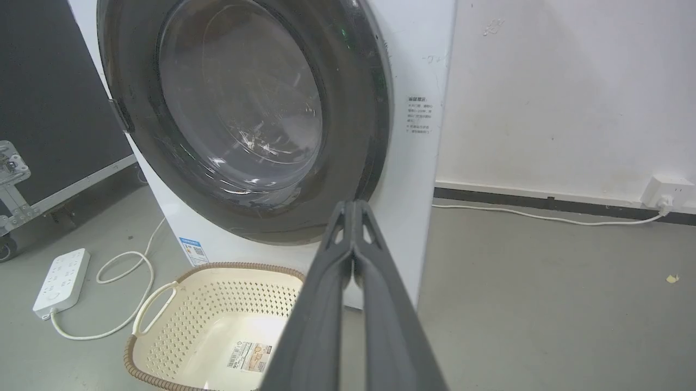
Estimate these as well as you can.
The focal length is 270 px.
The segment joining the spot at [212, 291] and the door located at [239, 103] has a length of 42.2cm.
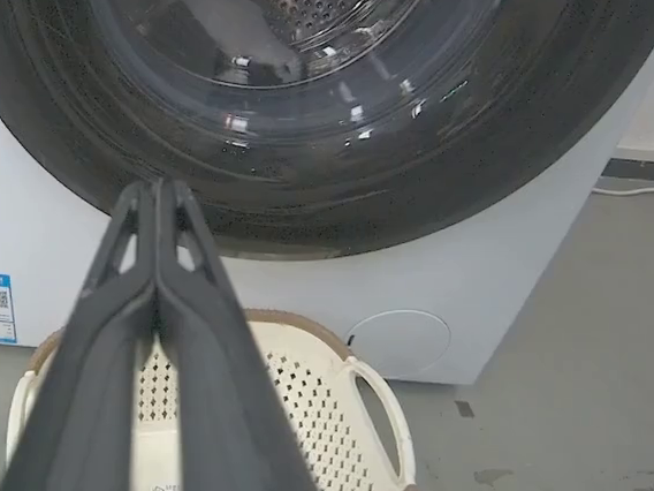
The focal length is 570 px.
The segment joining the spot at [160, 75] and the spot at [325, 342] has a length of 29.5cm.
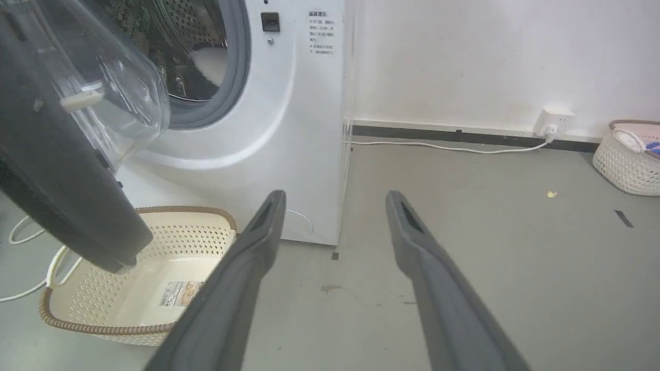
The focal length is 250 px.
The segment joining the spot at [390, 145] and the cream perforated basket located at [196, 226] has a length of 70.5cm.
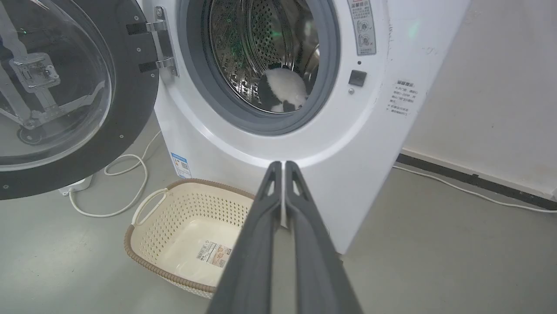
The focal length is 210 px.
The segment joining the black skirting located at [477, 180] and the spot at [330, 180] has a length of 75.8cm.
